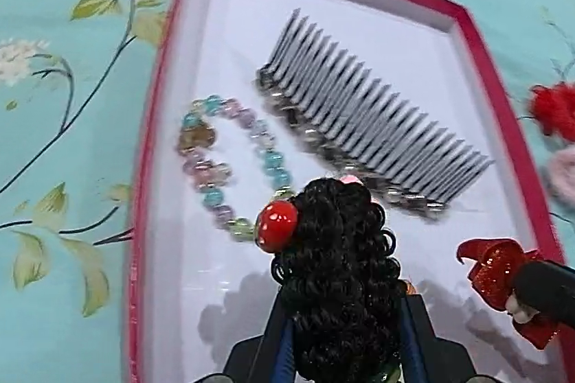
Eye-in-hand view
As the crow flies, the black comb at (347, 114) to the red-rimmed white tray at (202, 292) is 0.11 meters.
The true length of the black comb, not its pixel size, is 0.12 meters.
The real width of the black comb is roughly 0.05 meters.
